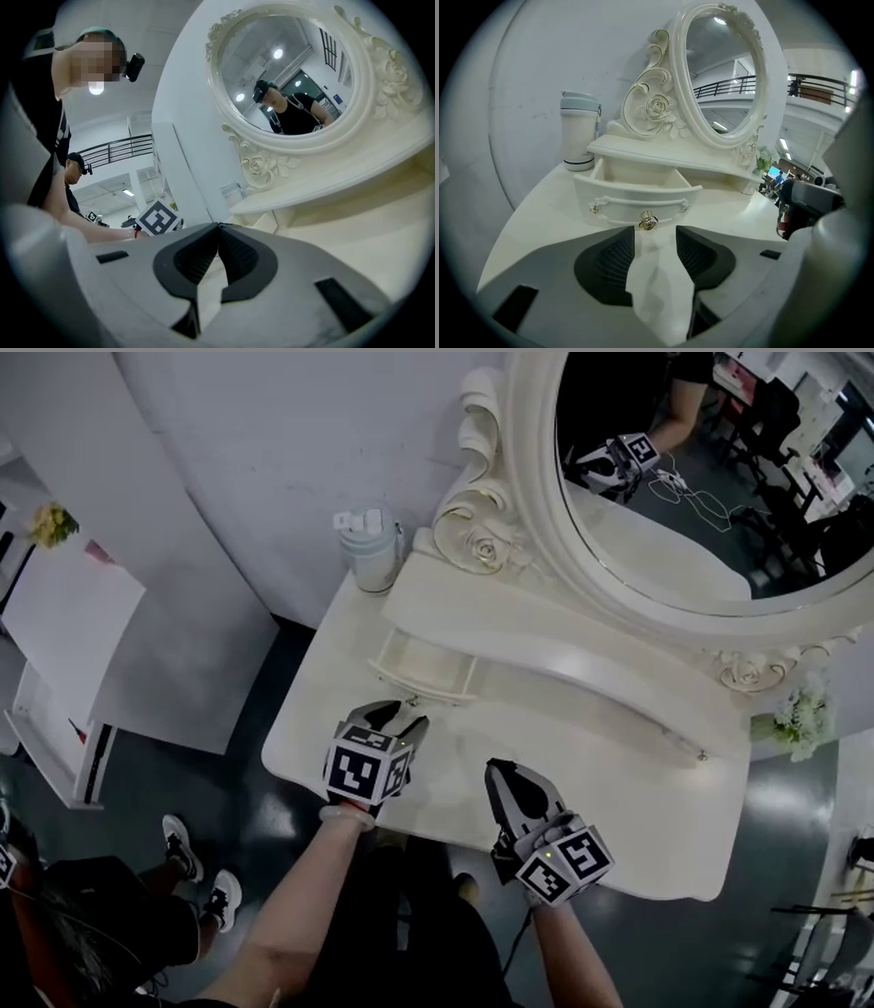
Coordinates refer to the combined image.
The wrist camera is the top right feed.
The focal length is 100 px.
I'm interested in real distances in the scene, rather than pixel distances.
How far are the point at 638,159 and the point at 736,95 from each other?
3.748 m

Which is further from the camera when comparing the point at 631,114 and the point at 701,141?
the point at 701,141

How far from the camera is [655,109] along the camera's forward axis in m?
0.230

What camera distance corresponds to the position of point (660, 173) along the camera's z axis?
214 millimetres

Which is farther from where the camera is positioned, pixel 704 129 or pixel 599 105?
pixel 704 129

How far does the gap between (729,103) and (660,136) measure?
3894mm

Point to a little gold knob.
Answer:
[648,219]

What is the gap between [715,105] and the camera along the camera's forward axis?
2.763 m

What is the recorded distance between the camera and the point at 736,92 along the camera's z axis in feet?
6.688

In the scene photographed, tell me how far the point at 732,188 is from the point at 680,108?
40.2 cm

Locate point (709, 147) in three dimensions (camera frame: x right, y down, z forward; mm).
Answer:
(195, -98, 355)

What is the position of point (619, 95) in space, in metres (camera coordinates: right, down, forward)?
(-0.101, -0.209, 0.227)

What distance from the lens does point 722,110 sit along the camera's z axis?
3012 millimetres

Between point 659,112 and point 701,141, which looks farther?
point 701,141

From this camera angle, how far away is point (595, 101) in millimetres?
180

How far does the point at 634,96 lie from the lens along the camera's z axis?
21.8cm

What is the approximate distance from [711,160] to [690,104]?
22.9cm

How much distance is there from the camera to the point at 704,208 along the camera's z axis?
24.3cm
